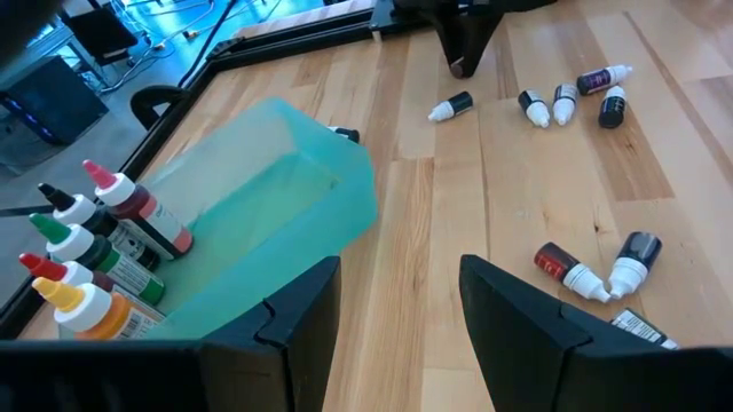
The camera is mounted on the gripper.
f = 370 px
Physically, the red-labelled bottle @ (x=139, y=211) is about 118 mm in length.
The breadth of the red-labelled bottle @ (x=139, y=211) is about 34 mm.
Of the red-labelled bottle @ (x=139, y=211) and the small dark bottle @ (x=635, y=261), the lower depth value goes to the small dark bottle.
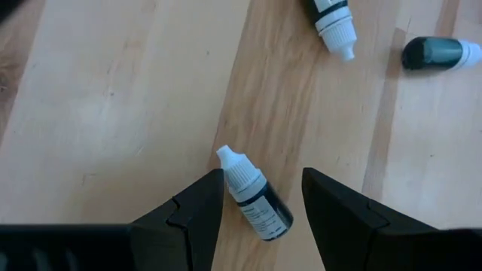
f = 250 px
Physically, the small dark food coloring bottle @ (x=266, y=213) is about 48 mm in length.
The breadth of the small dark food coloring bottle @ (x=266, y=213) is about 17 mm.
